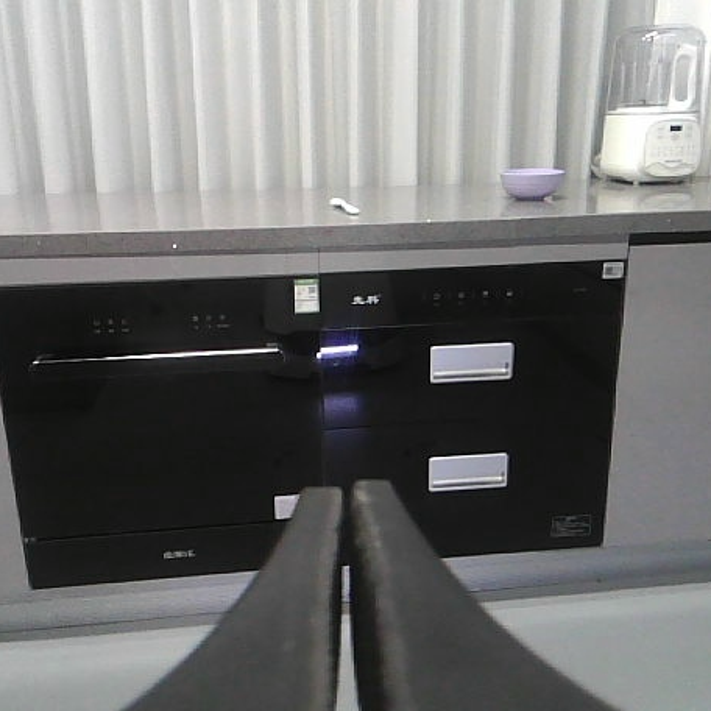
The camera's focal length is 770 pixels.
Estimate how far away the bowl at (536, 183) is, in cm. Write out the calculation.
Real size ~ 11.4 cm
Edge pixels: (502, 183), (558, 183)
Size in pixels = 558 - 502 = 56 px
Depth = focal length * real size / size in pixels = 770 * 11.4 / 56 = 156.8 cm
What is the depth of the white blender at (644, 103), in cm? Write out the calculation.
Real size ~ 23.3 cm
Edge pixels: (607, 102), (699, 105)
Size in pixels = sqrt((699 - 607)**2 + (105 - 102)**2) = 92 px
Depth = focal length * real size / size in pixels = 770 * 23.3 / 92 = 195.0 cm
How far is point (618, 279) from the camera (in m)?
1.486
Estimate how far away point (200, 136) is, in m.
1.928
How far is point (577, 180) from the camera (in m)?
2.002
